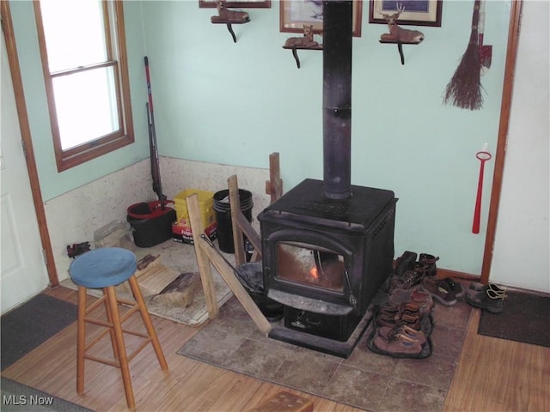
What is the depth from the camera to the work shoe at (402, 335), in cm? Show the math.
Opposite edges: (377, 331), (426, 335)
True span across the line of sight ≈ 27.7 cm
Span in the image = √((426 - 377)² + (335 - 331)²) = 49 px
Focal length ≈ 570 px
Depth = focal length × true span / span in the image = 570 × 27.7 / 49 = 322.2 cm
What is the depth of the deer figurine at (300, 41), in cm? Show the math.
Opposite edges: (284, 45), (320, 46)
True span across the line of sight ≈ 23.4 cm
Span in the image = √((320 - 284)² + (46 - 45)²) = 36 px
Depth = focal length × true span / span in the image = 570 × 23.4 / 36 = 370.5 cm
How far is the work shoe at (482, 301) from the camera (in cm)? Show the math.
Opposite edges: (465, 292), (504, 305)
True span across the line of sight ≈ 25.8 cm
Span in the image = √((504 - 465)² + (305 - 292)²) = 41 px
Depth = focal length × true span / span in the image = 570 × 25.8 / 41 = 358.7 cm
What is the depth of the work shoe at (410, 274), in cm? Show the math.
Opposite edges: (391, 287), (424, 269)
True span across the line of sight ≈ 25.1 cm
Span in the image = √((424 - 391)² + (287 - 269)²) = 38 px
Depth = focal length × true span / span in the image = 570 × 25.1 / 38 = 376.5 cm
